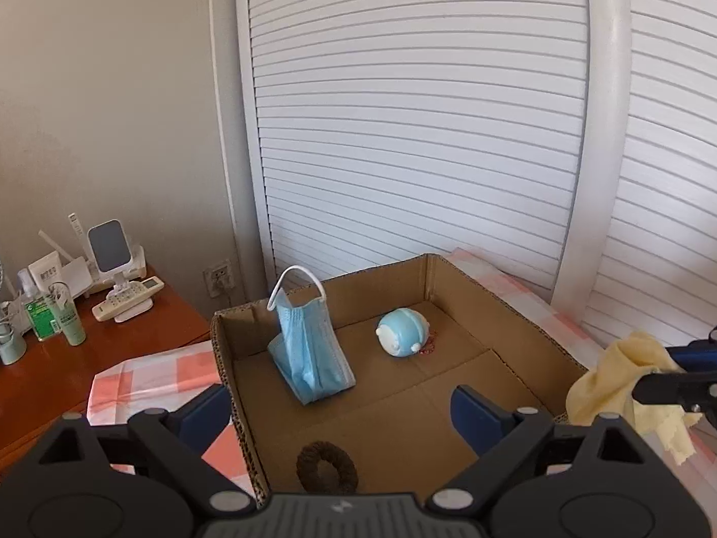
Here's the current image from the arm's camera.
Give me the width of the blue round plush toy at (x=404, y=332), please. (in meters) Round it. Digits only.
0.05
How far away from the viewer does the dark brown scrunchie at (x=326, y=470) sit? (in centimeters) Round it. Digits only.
26
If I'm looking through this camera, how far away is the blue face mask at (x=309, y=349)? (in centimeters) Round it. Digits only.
30
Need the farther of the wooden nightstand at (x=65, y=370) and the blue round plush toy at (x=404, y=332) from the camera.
wooden nightstand
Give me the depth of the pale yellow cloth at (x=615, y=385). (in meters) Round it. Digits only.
0.14
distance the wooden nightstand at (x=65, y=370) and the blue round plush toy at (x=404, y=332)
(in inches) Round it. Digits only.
19
